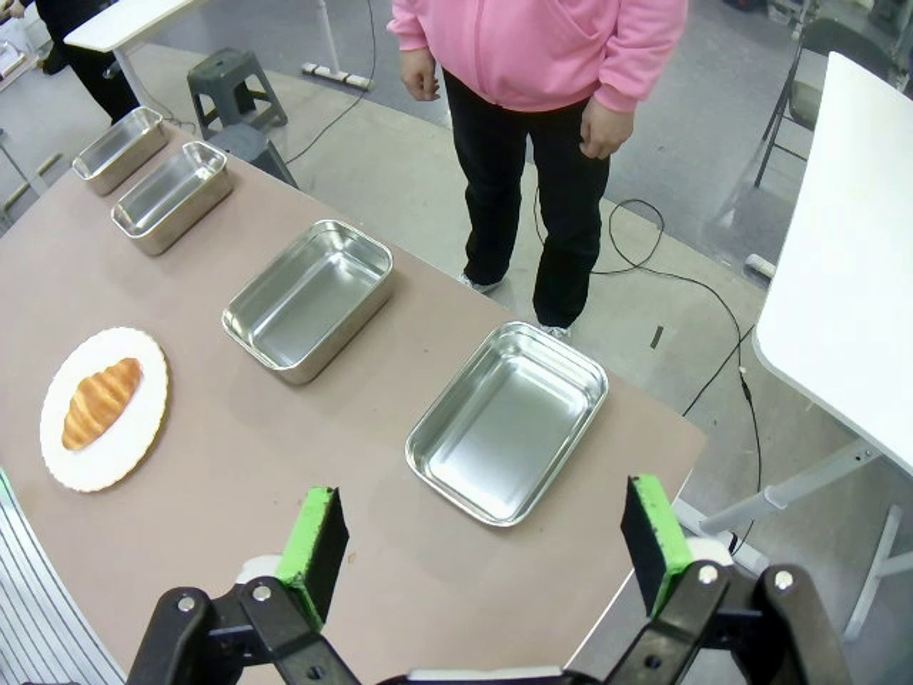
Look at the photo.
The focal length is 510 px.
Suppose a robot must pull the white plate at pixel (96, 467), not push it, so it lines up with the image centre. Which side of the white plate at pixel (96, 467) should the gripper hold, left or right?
right

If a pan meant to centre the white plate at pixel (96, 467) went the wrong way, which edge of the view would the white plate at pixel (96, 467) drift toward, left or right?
left

